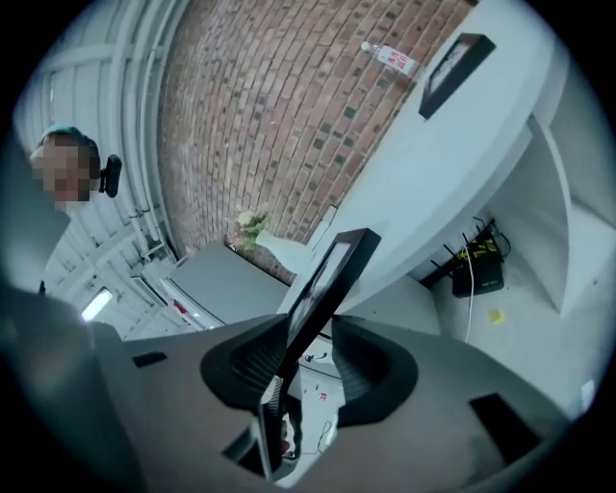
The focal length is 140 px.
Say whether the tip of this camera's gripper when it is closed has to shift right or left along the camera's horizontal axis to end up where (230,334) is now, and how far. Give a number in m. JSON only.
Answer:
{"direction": "left", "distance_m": 0.032}

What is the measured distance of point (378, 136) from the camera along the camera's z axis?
1.592ft

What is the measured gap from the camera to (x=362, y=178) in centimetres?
45.5

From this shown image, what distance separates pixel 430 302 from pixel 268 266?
1.181 m

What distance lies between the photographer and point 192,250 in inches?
58.88

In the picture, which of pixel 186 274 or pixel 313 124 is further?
pixel 186 274

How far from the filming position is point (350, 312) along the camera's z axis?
40.6 centimetres

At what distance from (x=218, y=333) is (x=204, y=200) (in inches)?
52.24

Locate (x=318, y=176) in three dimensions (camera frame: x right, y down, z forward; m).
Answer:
(0.055, -0.310, 0.671)

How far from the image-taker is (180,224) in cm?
143.0

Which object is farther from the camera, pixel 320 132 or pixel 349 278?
pixel 320 132

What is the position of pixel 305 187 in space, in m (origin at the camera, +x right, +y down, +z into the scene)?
(-0.006, -0.274, 0.723)

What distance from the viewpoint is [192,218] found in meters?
1.244

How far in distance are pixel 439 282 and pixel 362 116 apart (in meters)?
0.930

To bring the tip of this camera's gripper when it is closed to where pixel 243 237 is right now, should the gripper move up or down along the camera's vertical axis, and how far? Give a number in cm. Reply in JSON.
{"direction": "up", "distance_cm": 6.2}

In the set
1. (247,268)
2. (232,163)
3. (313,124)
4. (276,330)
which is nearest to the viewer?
(276,330)

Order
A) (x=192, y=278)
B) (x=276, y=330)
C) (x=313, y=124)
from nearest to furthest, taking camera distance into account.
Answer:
(x=276, y=330) < (x=313, y=124) < (x=192, y=278)

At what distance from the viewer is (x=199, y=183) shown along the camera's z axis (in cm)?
95.3

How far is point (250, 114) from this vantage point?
1.896 ft

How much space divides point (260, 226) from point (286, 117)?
0.537 metres

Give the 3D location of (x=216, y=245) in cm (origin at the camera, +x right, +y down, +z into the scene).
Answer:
(-78.4, 4.3, 113.1)

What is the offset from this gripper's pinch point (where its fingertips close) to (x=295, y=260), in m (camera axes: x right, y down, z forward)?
(-0.032, 0.015, 0.368)

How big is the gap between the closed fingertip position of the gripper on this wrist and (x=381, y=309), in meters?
0.493

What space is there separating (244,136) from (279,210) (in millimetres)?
471

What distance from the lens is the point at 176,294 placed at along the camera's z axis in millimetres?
736

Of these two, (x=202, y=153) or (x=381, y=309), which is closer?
(x=381, y=309)

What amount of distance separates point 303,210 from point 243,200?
427mm
